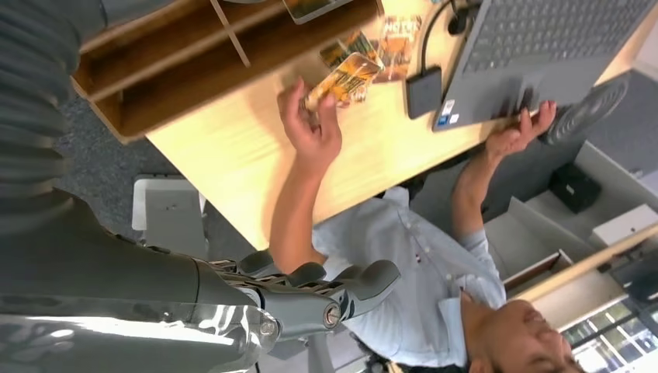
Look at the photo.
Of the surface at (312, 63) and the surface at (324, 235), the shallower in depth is the surface at (312, 63).
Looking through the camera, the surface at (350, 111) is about 18.4 inches away.
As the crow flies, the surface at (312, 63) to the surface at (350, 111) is 3.9 inches.
